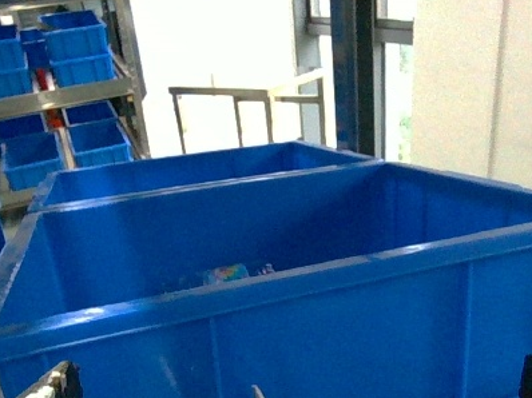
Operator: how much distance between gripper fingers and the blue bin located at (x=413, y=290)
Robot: 29.3 centimeters
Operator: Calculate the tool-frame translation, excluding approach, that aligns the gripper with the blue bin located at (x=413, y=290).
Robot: 10.1 centimeters to the right / 14.2 centimeters down
